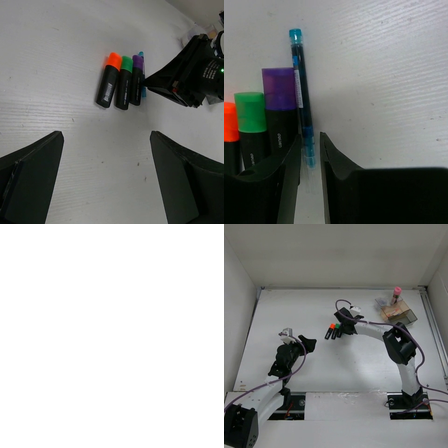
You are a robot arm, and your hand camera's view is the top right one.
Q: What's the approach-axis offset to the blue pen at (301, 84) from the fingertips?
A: That'd be 2.9 cm.
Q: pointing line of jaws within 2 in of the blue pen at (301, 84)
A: Yes.
